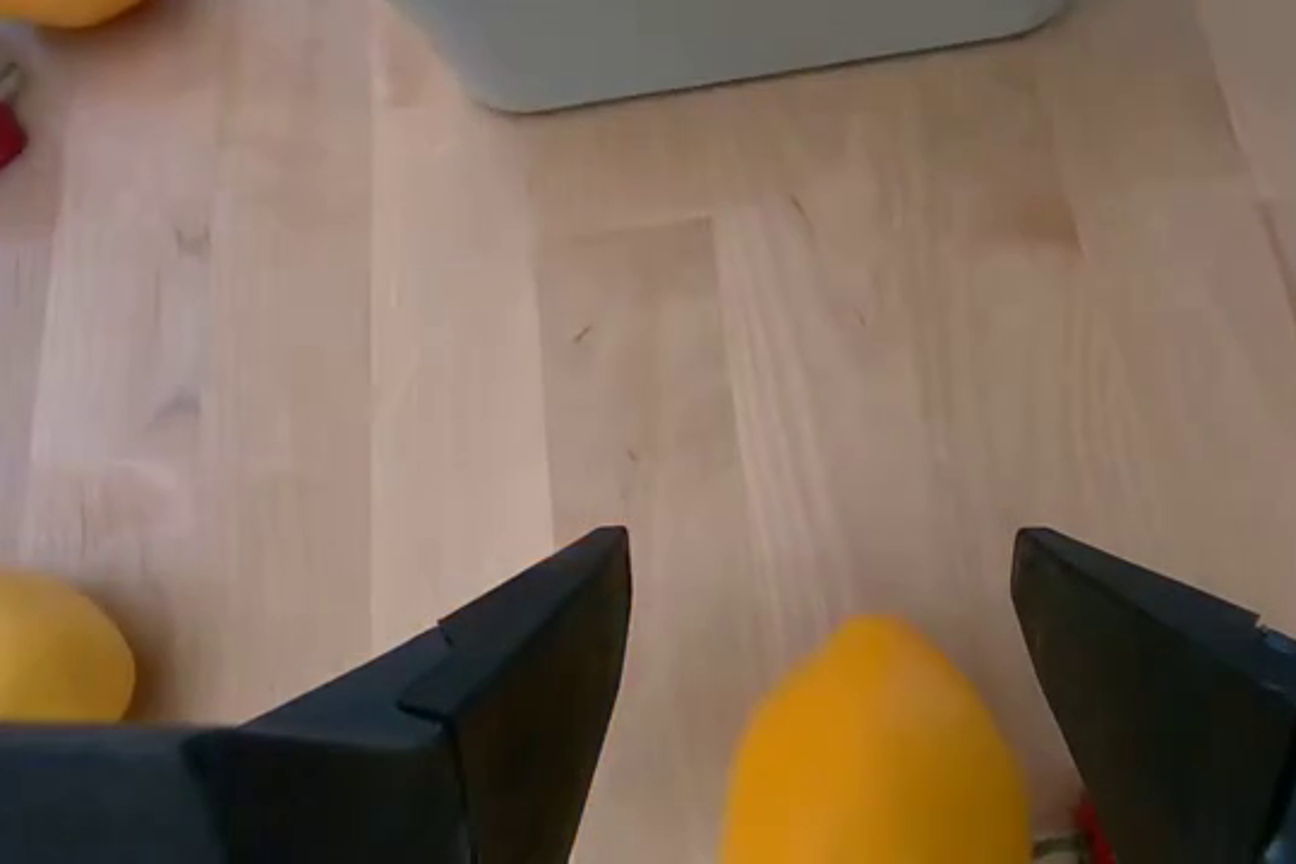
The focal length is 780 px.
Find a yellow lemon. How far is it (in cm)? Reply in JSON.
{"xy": [56, 646], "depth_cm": 16.3}
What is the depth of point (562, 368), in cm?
19.8
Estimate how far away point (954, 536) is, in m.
0.181
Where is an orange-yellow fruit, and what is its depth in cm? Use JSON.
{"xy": [877, 781], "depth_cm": 12.3}
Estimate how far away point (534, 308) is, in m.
0.202
